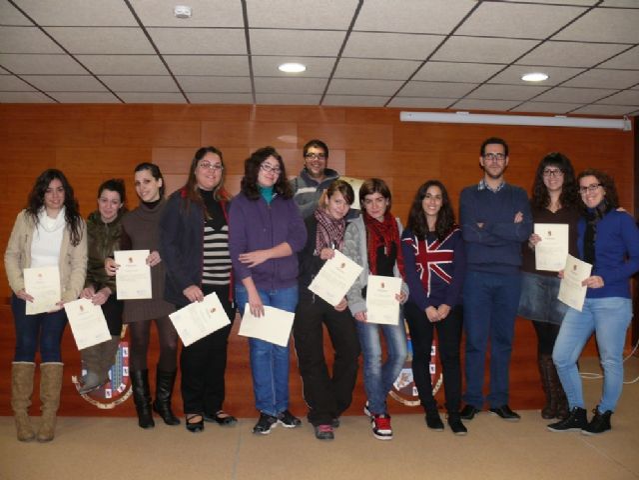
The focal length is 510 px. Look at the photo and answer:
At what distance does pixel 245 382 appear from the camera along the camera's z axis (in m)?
3.44

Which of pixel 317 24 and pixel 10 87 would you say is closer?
pixel 317 24

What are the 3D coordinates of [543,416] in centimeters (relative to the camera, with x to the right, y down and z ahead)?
(154, 121, 347)

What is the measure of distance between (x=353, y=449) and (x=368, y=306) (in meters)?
0.83

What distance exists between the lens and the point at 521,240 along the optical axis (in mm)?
3322

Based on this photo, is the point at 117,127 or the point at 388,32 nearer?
the point at 388,32

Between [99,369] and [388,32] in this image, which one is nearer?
[99,369]

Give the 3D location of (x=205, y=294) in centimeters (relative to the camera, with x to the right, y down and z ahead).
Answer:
(-69, 33, 306)

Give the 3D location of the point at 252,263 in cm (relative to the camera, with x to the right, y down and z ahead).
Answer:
(-39, 14, 295)

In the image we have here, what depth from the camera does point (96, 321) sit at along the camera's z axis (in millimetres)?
3168

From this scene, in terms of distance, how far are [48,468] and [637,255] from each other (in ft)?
11.7

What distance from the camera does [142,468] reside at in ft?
8.79

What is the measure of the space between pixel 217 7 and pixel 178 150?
10.0ft

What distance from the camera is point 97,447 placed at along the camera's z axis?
2953 mm

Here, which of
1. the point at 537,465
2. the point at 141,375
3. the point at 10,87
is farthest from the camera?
the point at 10,87

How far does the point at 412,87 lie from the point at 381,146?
43.5 inches

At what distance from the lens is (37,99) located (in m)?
6.04

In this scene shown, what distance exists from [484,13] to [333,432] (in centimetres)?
303

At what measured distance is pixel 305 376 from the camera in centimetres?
312

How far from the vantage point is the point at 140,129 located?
20.7 ft

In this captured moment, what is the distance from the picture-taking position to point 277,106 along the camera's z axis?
6355 mm

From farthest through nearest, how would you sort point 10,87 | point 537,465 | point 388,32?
point 10,87 > point 388,32 > point 537,465

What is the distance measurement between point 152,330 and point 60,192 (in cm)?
106
